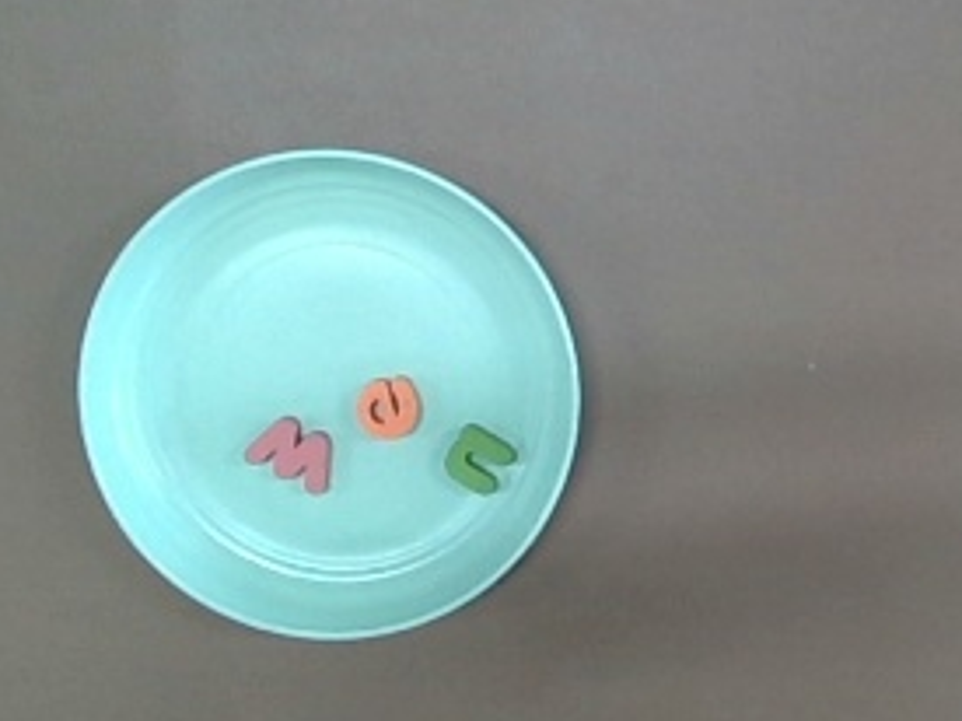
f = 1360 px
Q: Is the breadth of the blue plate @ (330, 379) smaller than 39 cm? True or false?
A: True.
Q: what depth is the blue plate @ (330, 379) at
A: Roughly 56.0 cm.
